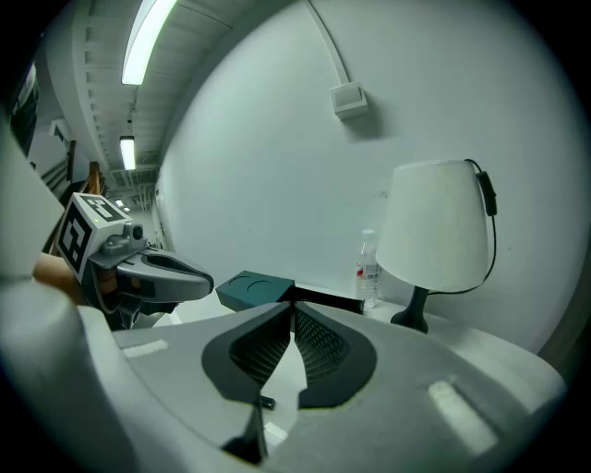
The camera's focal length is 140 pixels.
Operator: Along the viewing direction, how far away is the surface at x=400, y=206? (Unit: inches)
Robot: Roughly 7.3 in
Operator: How far would I have to move to get from the surface at x=400, y=206 to the surface at x=235, y=300 in a straight line? (Unit: inches)
Robot: Roughly 18.4 in
Operator: From where this photo was taken, how far away is the surface at x=242, y=201? (Unit: inches)
Robot: Roughly 24.6 in
Operator: what is distance between the surface at x=391, y=280 and the surface at x=247, y=230
(Unit: inches)
Robot: Roughly 24.3 in
Operator: Distance of the surface at x=235, y=300 from the lens? (Unit: inches)
Robot: Roughly 15.2 in
Operator: please estimate depth for the surface at x=343, y=124
(Unit: inches)
Robot: Roughly 12.2 in
Operator: If I drew a straight line from the surface at x=343, y=124 to the surface at x=242, y=201, how long would it be? (Unit: inches)
Robot: Roughly 20.3 in
Operator: Give the depth of the surface at x=293, y=357 relative to the camera. (Unit: inches)
Robot: Roughly 9.8 in
